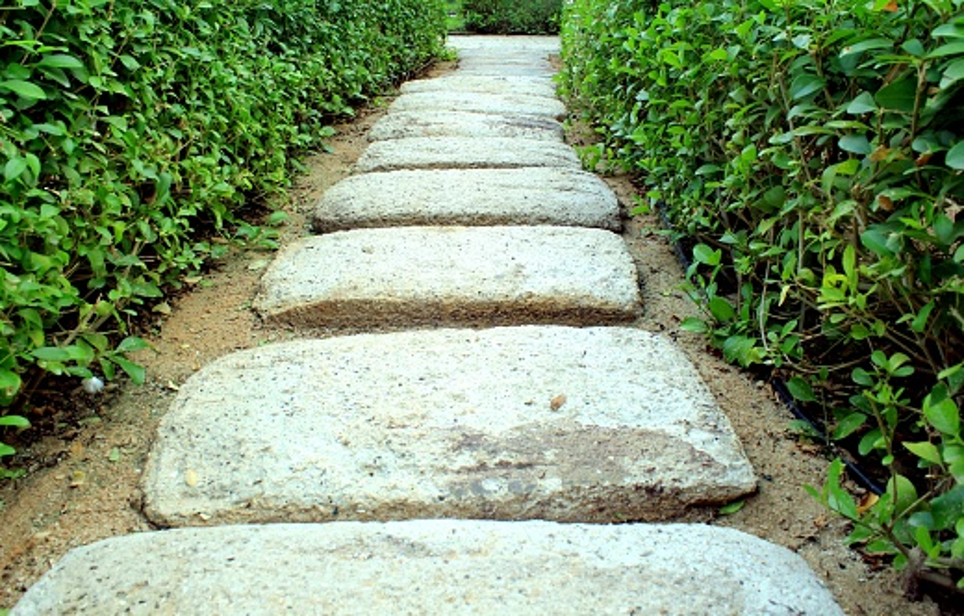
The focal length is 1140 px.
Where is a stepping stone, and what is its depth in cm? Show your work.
Position in the image: (445, 433)
Edge pixels: (156, 444), (729, 427)
Apparent size = sqrt((729 - 156)**2 + (444 - 427)**2) = 573 px
True size ~ 60.0 cm
Distance from the camera = focal length * true size / apparent size = 1140 * 60.0 / 573 = 119.4 cm
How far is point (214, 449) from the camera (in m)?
1.18
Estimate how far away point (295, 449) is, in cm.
117.6
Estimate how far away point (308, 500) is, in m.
1.12
